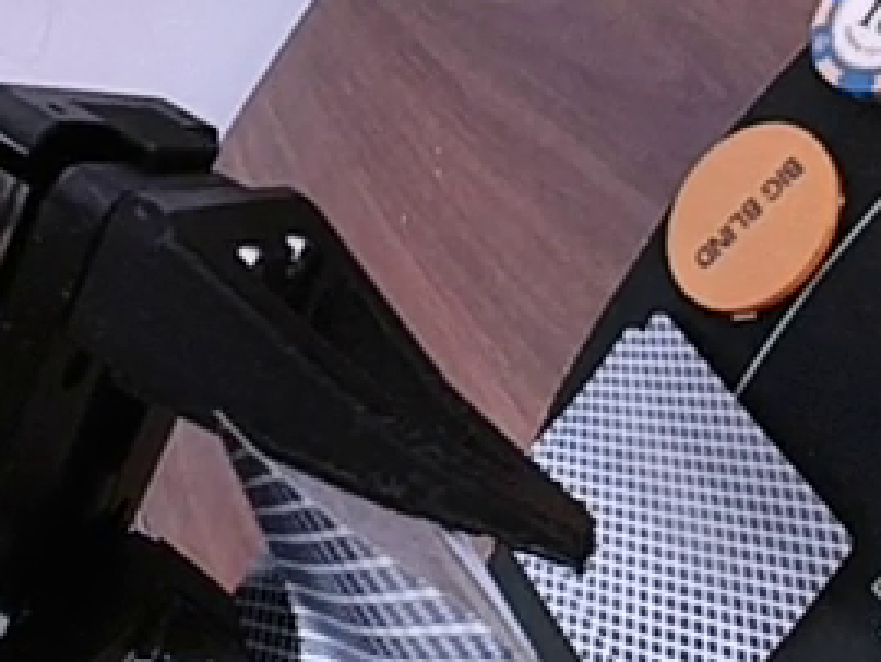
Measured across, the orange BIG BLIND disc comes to 4.8cm.
